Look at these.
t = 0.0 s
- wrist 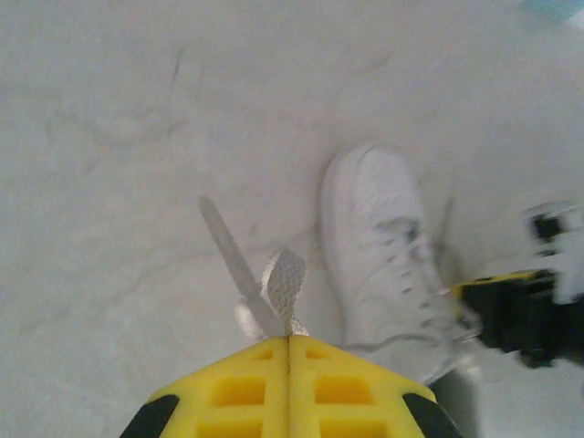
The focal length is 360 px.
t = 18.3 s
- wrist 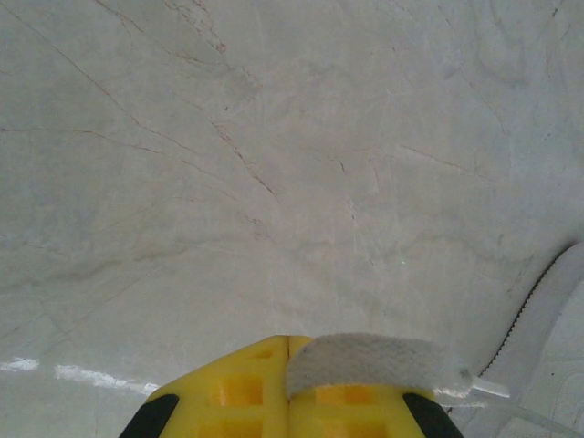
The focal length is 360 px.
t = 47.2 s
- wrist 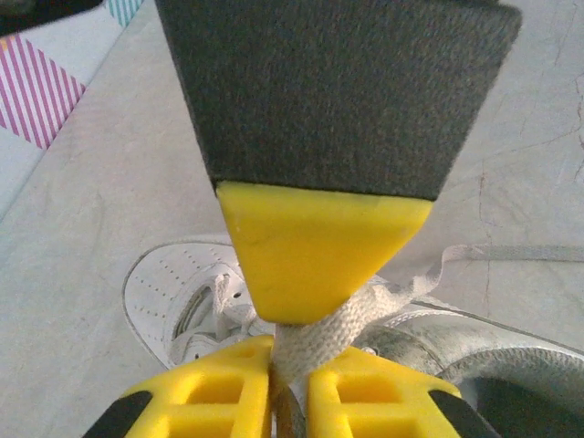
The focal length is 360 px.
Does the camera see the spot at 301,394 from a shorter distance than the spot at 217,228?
yep
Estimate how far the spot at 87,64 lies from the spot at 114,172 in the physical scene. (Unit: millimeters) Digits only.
166
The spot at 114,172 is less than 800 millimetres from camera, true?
yep
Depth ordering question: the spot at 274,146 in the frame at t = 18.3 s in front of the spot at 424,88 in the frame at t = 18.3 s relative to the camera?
yep
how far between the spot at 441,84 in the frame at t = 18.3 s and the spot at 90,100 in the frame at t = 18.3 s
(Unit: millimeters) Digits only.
175
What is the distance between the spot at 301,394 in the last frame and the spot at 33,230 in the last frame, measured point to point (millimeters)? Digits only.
375
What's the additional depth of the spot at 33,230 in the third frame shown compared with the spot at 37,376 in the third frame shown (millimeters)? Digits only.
71
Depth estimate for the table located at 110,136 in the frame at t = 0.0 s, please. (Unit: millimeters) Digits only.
292
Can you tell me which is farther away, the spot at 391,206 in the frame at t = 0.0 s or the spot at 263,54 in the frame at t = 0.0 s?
spot at 263,54 in the frame at t = 0.0 s
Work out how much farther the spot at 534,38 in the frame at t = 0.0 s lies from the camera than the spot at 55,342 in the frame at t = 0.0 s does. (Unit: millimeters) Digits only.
213
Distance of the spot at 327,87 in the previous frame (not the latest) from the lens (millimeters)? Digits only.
159
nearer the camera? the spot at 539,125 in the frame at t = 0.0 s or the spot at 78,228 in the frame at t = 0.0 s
spot at 78,228 in the frame at t = 0.0 s
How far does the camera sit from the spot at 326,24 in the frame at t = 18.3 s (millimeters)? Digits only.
151
